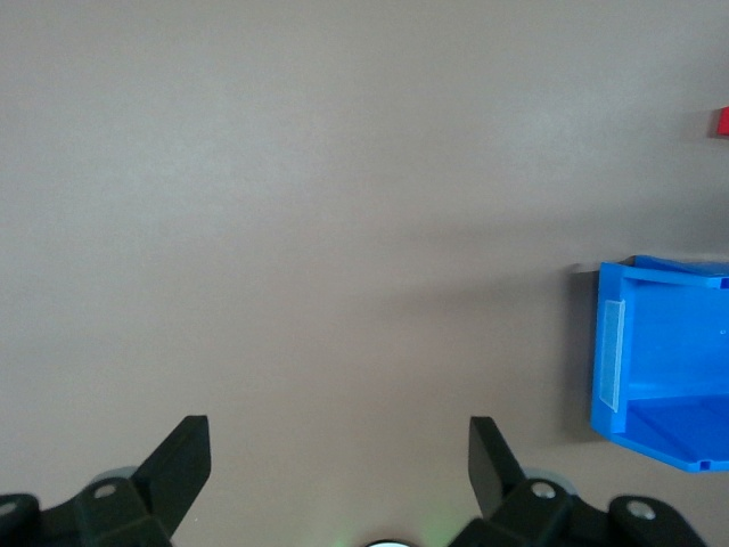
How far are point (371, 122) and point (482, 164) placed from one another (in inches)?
6.24

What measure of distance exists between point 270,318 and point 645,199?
0.549 meters

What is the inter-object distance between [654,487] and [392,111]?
2.301ft

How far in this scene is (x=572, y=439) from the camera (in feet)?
2.207

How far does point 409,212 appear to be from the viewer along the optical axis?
1.982ft

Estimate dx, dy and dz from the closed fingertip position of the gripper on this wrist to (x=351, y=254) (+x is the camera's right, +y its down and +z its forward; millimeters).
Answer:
(-13, -95, 448)

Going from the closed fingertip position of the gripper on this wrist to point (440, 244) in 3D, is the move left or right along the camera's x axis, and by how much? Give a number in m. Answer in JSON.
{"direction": "right", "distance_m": 0.110}

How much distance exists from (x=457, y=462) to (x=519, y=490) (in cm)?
62.1

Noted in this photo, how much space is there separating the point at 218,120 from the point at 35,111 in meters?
0.234

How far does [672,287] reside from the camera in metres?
0.630

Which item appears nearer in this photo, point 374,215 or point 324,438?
point 374,215

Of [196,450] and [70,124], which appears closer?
[196,450]

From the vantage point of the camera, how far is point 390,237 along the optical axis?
0.610 meters

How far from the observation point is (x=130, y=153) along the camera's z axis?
0.580 m

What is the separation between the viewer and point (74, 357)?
0.629 m

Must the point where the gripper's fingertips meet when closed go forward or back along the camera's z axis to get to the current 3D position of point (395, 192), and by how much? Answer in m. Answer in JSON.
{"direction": "forward", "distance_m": 0.434}

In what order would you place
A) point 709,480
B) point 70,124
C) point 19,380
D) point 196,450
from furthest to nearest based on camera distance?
point 709,480
point 19,380
point 70,124
point 196,450

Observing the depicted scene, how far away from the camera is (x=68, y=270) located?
1.989ft

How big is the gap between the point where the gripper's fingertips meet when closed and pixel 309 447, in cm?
54.2

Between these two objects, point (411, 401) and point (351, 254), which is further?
point (411, 401)

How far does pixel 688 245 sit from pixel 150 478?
2.384ft

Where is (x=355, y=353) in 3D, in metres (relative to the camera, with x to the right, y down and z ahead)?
(-0.017, 0.109, 0.639)

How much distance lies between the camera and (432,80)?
57.2 cm

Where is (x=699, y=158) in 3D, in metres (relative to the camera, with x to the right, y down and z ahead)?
(0.455, -0.163, 0.599)

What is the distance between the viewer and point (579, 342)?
0.644 meters

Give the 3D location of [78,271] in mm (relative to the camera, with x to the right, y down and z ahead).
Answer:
(-402, -9, 607)

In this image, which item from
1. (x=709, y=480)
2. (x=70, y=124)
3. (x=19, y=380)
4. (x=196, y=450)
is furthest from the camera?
(x=709, y=480)
